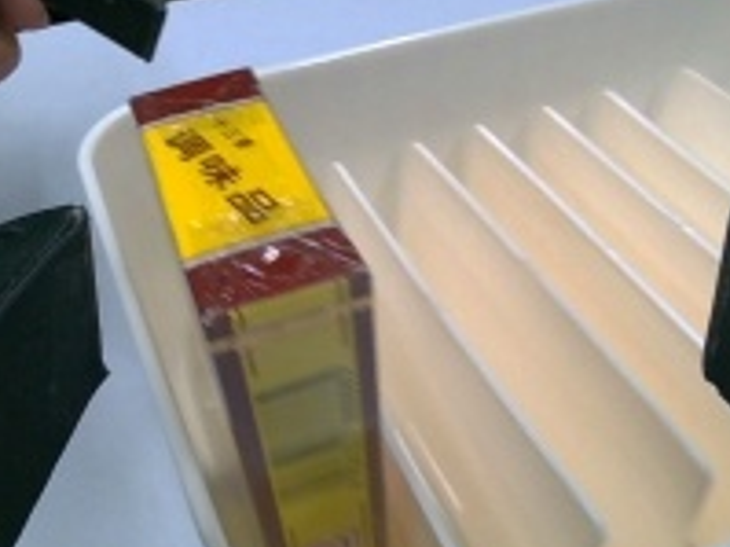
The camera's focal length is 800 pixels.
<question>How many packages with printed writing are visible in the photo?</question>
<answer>There is one package with printed writing.</answer>
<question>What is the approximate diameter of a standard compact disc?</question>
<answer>A standard compact disc is approximately 12 centimetres in diameter.</answer>
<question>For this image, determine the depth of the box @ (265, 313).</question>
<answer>about 4.1 inches</answer>
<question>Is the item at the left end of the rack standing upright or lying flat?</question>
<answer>Standing upright.</answer>
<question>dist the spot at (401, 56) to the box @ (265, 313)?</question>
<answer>about 5.4 inches</answer>
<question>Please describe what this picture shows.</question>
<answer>A yellow and dark red package with Chinese characters on its top stands in a white plastic holder with several thin dividers, with dark gripper parts visible at the edges.</answer>
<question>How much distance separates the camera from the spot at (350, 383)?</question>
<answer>about 4.7 inches</answer>
